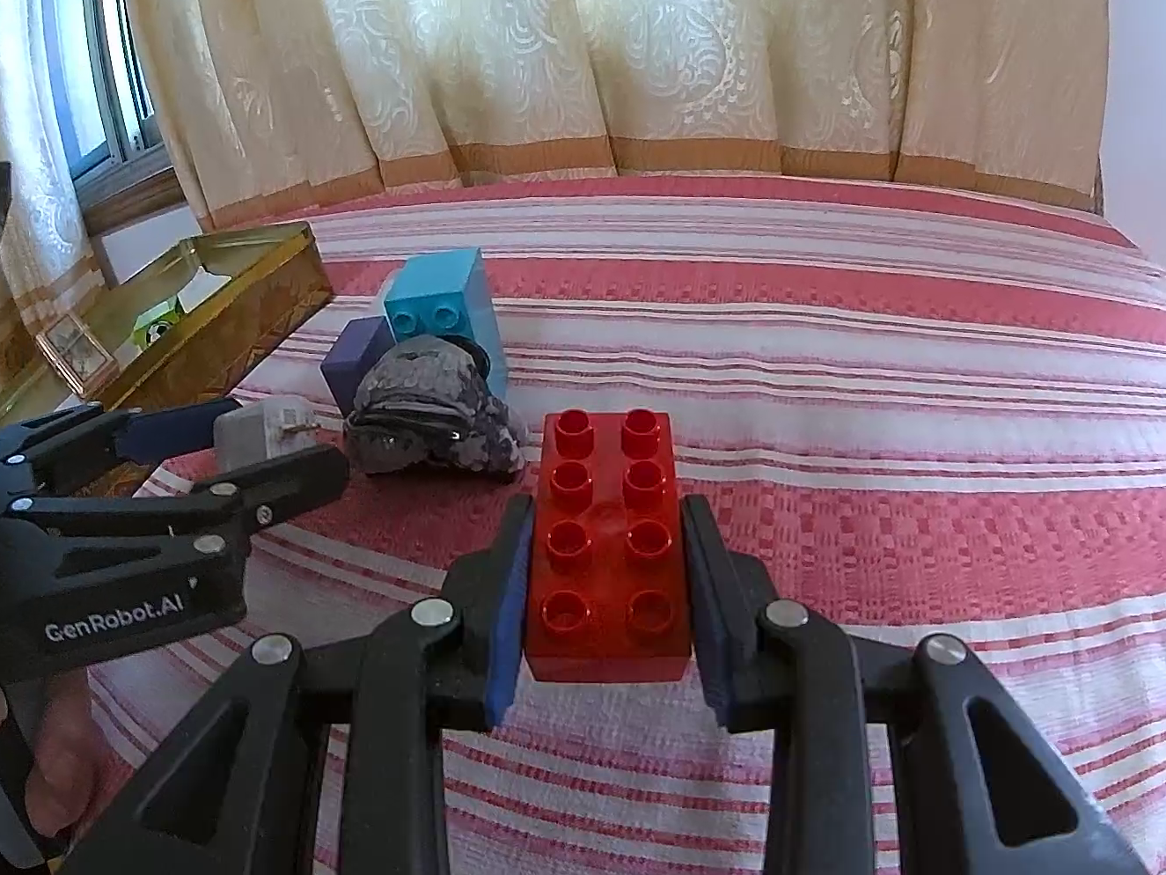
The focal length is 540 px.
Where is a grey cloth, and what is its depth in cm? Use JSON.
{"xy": [423, 405], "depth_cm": 16.6}
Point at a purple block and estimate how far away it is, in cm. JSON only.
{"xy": [360, 346], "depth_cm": 20.6}
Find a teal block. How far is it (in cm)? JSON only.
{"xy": [438, 294], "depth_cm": 18.2}
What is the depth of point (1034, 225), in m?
0.346
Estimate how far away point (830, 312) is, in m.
0.262
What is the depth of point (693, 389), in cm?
22.3
